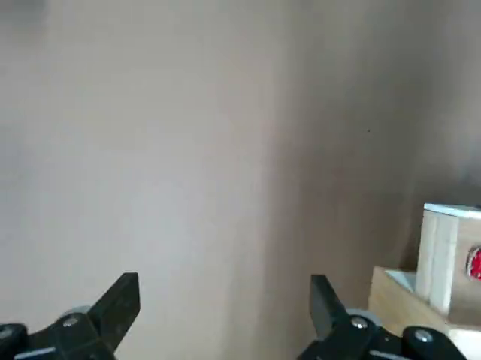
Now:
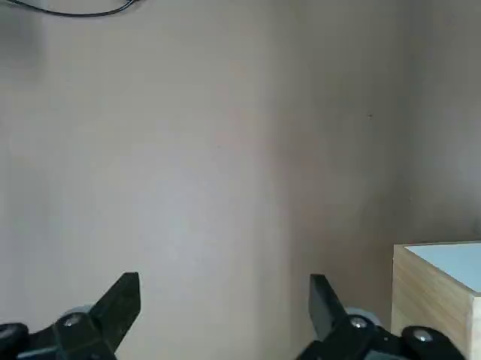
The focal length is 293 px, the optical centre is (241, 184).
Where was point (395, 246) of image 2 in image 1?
[375, 268]
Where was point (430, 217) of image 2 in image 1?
[413, 244]
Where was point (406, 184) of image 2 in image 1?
[393, 206]
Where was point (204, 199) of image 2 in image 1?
[186, 193]
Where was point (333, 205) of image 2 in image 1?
[317, 218]
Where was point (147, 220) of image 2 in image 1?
[125, 207]
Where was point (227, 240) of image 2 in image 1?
[204, 239]
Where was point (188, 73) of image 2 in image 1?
[189, 63]
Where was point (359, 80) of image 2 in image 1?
[359, 95]
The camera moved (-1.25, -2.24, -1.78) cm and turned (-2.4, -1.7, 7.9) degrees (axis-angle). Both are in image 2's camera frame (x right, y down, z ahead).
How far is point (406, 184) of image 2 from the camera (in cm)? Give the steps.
Match in image 1: (393, 206)
Lens distortion: small
Without the rotation = (393, 206) rotated by (2.4, 1.7, -7.9) degrees = (405, 172)
Shift in y = 172 - 184 = -12 px
Pixels from centre = 172 - 184 = -12 px
Depth = (focal length * move down - pixels from centre * move ahead) / shift = (293 * (-2.24) - (-12) * (-1.78)) / (-12) = (-656.32 - 21.36) / (-12) = -677.68 / (-12) = 56.5 cm
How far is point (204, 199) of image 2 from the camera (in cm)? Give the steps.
Match in image 1: (186, 193)
Lens distortion: small
Without the rotation = (186, 193) rotated by (2.4, 1.7, -7.9) degrees = (196, 188)
Shift in y = 188 - 199 = -11 px
Pixels from centre = 188 - 184 = 4 px
Depth = (focal length * move down - pixels from centre * move ahead) / shift = (293 * (-2.24) - 4 * (-1.78)) / (-11) = (-656.32 - (-7.12)) / (-11) = -649.2 / (-11) = 59.0 cm
